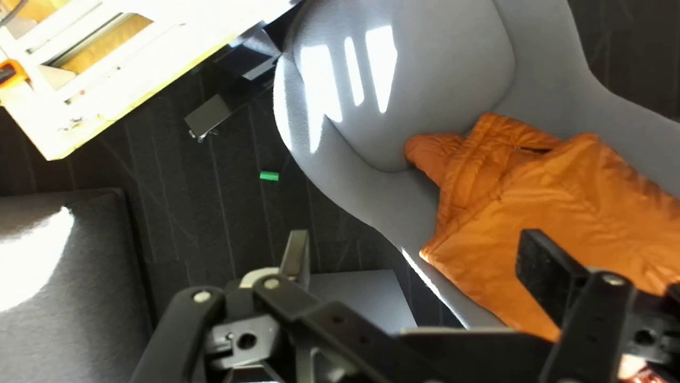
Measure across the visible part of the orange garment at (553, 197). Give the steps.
Physical size ≈ 33.2 cm
Edge pixels: (474, 300), (599, 139)
Size in the image = √((599 - 474)² + (300 - 139)²) = 204 px
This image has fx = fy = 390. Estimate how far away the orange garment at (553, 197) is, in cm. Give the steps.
Distance from the camera = focal length × physical size / size in the image = 390 × 33.2 / 204 = 63.5 cm
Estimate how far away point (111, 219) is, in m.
1.169
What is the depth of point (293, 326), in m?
0.095
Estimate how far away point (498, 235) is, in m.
0.661
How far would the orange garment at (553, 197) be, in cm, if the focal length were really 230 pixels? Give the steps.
Distance from the camera = focal length × physical size / size in the image = 230 × 33.2 / 204 = 37.4 cm
